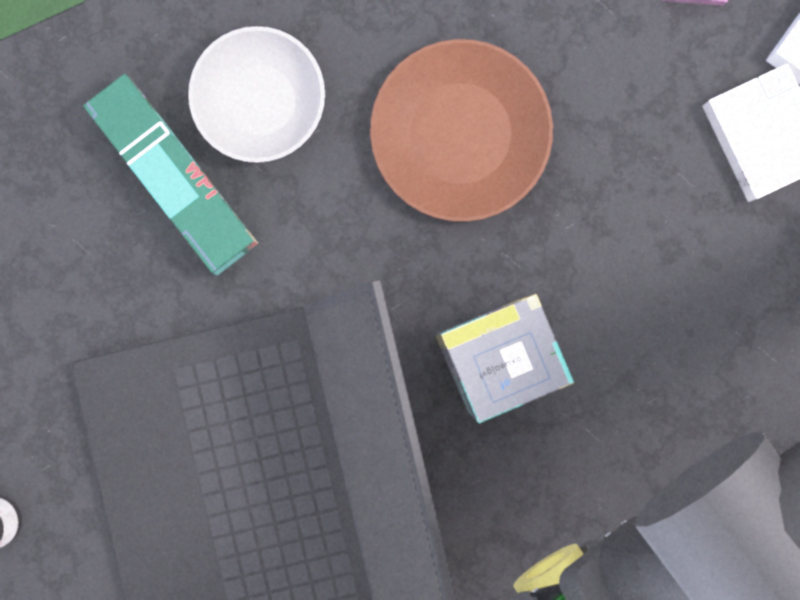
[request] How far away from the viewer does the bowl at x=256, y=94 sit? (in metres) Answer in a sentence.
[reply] The bowl at x=256, y=94 sits about 1.27 m away.
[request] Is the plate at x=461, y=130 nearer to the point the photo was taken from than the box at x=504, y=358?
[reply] Nope
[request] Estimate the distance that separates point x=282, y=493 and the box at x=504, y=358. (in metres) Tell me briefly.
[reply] ~0.28 m
